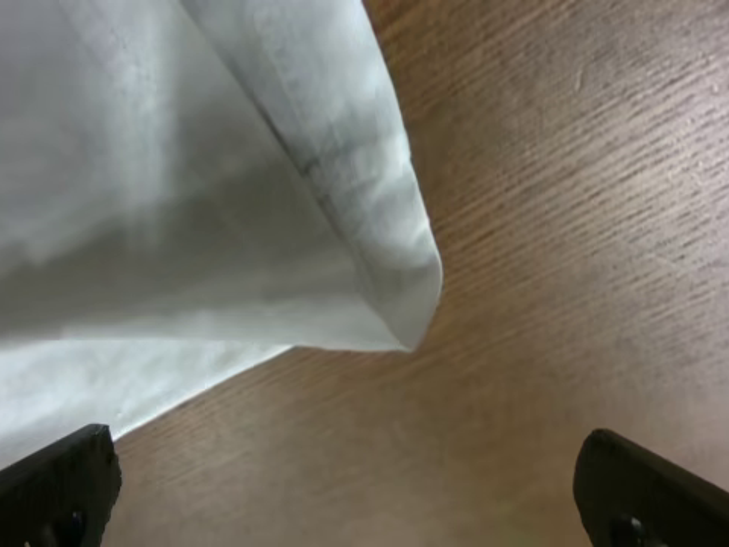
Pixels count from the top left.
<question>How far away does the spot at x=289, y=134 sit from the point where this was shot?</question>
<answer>It's about 10.4 cm away.</answer>
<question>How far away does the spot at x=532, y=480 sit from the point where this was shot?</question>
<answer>It's about 17.2 cm away.</answer>
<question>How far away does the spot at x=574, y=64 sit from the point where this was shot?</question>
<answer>It's about 9.9 cm away.</answer>
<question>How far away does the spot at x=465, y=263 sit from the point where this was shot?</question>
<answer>It's about 12.3 cm away.</answer>
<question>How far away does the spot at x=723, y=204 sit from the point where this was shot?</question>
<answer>It's about 11.6 cm away.</answer>
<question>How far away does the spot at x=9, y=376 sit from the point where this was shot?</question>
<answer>It's about 14.1 cm away.</answer>
